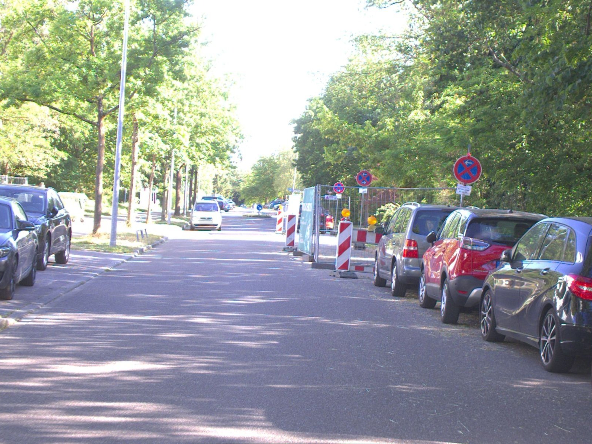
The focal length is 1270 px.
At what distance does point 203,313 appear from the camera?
1727 centimetres

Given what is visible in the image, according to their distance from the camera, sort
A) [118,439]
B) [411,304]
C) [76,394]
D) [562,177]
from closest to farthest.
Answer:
[118,439] < [76,394] < [411,304] < [562,177]

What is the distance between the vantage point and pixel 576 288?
39.5ft

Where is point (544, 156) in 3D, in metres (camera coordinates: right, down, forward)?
(5.18, -1.35, 26.48)

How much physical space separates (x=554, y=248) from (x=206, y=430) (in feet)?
19.6

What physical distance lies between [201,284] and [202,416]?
1364 centimetres

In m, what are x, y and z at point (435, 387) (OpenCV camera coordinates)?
(1.20, 1.41, 10.94)

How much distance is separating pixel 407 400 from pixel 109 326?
600cm

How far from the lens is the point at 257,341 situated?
45.4 feet

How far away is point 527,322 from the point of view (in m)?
13.8

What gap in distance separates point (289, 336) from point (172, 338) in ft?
4.70

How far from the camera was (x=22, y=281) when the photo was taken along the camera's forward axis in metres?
17.5

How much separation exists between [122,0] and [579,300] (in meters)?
29.6

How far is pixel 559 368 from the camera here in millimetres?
12313

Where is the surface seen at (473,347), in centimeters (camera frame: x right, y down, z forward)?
(200, 142, 1440)

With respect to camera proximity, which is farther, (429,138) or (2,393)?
(429,138)

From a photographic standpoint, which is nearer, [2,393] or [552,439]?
[552,439]

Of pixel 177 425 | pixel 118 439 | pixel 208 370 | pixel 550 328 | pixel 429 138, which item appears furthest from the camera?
pixel 429 138

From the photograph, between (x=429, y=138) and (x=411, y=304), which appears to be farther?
(x=429, y=138)

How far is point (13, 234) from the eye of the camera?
58.8 ft

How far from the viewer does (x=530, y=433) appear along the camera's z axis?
895cm

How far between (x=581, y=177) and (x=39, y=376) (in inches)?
690

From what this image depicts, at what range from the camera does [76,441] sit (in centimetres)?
801
